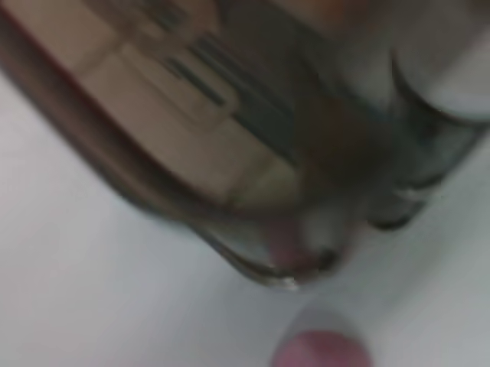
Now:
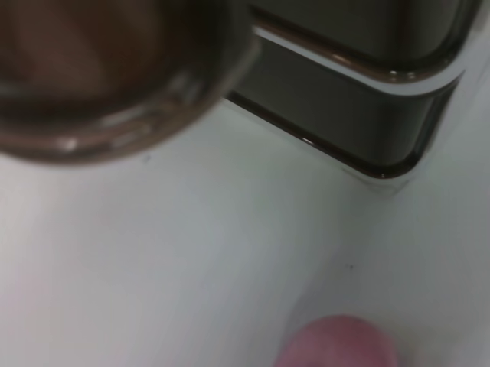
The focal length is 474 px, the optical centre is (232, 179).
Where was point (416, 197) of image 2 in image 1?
[401, 244]
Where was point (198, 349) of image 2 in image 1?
[222, 335]
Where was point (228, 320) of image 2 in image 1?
[247, 317]
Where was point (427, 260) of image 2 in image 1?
[402, 292]
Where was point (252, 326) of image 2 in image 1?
[265, 323]
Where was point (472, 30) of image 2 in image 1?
[449, 170]
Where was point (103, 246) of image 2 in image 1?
[157, 247]
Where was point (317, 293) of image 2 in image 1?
[317, 306]
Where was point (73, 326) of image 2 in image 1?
[128, 305]
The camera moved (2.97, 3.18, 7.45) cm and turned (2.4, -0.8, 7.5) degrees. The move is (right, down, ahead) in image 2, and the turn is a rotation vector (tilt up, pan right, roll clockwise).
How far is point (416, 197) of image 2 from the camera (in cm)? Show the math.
Match in image 1: (401, 244)
Lens distortion: small
Corrected for the turn = (401, 244) rotated by (-2.4, 0.8, -7.5) degrees = (418, 241)
Parallax in y = 241 − 197 = 44 px
Pixels from centre = 241 − 179 = 62 px
Depth = (focal length × move down − pixels from centre × move ahead) ÷ parallax = (474 × 3.18 − 62 × 7.45) ÷ 44 = (1507.32 − 461.9) ÷ 44 = 1045.42 ÷ 44 = 23.8 cm
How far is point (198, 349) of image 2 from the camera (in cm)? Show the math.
Match in image 1: (222, 335)
Lens distortion: small
Corrected for the turn = (222, 335) rotated by (-2.4, 0.8, -7.5) degrees = (251, 357)
Parallax in x = 251 − 198 = 53 px
Pixels from centre = 251 − 232 = 19 px
Depth = (focal length × move right − pixels from centre × move ahead) ÷ parallax = (474 × 2.97 − 19 × 7.45) ÷ 53 = (1407.78 − 141.55) ÷ 53 = 1266.23 ÷ 53 = 23.9 cm
